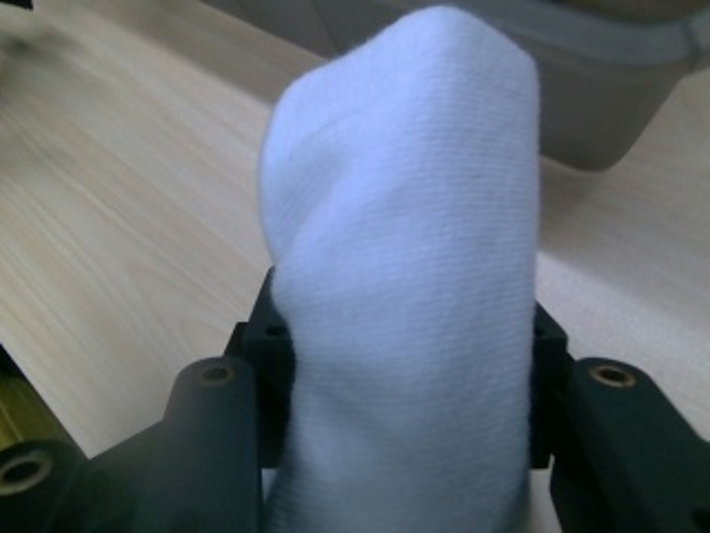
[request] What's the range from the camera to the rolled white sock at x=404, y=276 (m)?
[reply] about 0.066m
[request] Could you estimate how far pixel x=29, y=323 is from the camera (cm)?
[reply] about 23.3cm
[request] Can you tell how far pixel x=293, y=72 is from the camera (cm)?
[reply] about 22.3cm
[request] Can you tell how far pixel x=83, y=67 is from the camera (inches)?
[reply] about 10.7in
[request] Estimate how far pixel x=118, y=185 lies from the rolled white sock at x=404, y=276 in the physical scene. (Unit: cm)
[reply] about 21.8cm
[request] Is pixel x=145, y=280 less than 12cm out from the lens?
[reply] no
